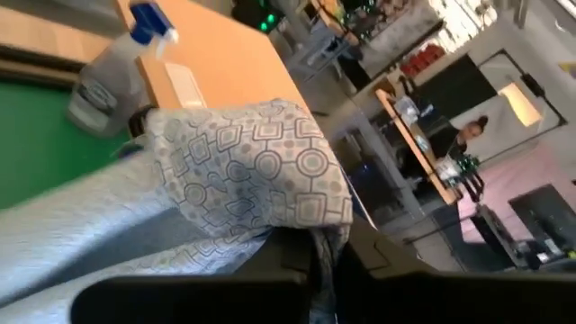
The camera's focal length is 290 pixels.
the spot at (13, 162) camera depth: 44.9 centimeters.
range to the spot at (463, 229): 281.8 centimeters.
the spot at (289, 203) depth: 7.7 centimeters.
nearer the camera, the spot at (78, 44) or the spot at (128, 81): The spot at (128, 81).
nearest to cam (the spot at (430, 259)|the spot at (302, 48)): The spot at (430, 259).
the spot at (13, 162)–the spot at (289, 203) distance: 56.6 centimeters.
